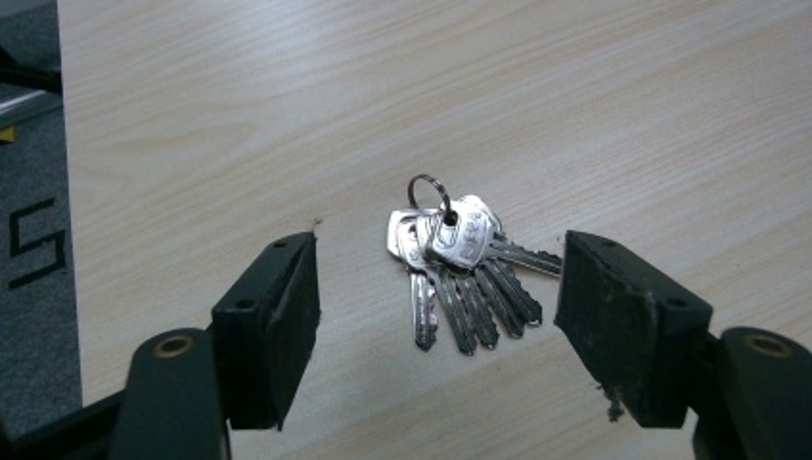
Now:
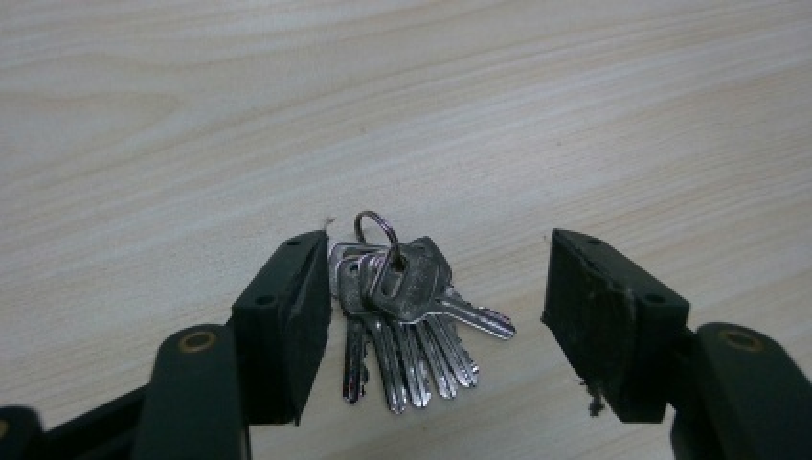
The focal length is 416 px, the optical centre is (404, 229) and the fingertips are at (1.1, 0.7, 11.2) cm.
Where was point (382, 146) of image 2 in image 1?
[424, 134]
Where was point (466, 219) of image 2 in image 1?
[508, 181]
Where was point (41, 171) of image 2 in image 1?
[156, 195]
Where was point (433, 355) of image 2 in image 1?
[496, 298]
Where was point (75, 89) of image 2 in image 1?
[178, 133]
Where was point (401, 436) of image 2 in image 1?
[475, 376]
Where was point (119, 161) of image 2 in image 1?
[213, 178]
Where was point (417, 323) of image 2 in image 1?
[476, 268]
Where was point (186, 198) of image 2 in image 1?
[267, 198]
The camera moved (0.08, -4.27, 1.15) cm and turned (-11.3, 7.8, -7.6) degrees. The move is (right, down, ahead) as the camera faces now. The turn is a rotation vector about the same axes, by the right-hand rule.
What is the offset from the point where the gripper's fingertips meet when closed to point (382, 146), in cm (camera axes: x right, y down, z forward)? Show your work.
Match in image 1: (424, 134)
Lens distortion: small
Corrected for the turn = (424, 134) rotated by (11.3, -7.8, 7.6) degrees = (386, 42)
Disparity in y = 42 − 146 = -104 px
Pixels from centre = 42 − 229 = -187 px
Depth = (focal length × move down − pixels from centre × move ahead) / disparity = (416 × (-4.27) − (-187) × 1.15) / (-104) = (-1776.32 − (-215.05)) / (-104) = -1561.27 / (-104) = 15.0 cm
Right of the camera = (x − centre x) × depth / focal length = (382 − 404) × 15.0 / 416 = -0.8 cm
Down from the camera = (y − centre y) × depth / focal length = (146 − 229) × 15.0 / 416 = -3.0 cm
From the fingertips = (right, down, depth) − fingertips = (-0.8, -3.0, 15.0) − (1.1, 0.7, 11.2) = (-1.9, -3.7, 3.8) cm
Between the fingers? no
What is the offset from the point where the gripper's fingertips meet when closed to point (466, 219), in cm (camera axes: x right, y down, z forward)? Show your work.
Match in image 1: (508, 181)
Lens distortion: small
Corrected for the turn = (508, 181) rotated by (11.3, -7.8, 7.6) degrees = (463, 108)
Disparity in y = 108 − 219 = -111 px
Pixels from centre = 108 − 229 = -121 px
Depth = (focal length × move down − pixels from centre × move ahead) / disparity = (416 × (-4.27) − (-121) × 1.15) / (-111) = (-1776.32 − (-139.15)) / (-111) = -1637.17 / (-111) = 14.7 cm
Right of the camera = (x − centre x) × depth / focal length = (466 − 404) × 14.7 / 416 = 2.2 cm
Down from the camera = (y − centre y) × depth / focal length = (219 − 229) × 14.7 / 416 = -0.4 cm
From the fingertips = (right, down, depth) − fingertips = (2.2, -0.4, 14.7) − (1.1, 0.7, 11.2) = (1.1, -1.1, 3.5) cm
Between the fingers? no
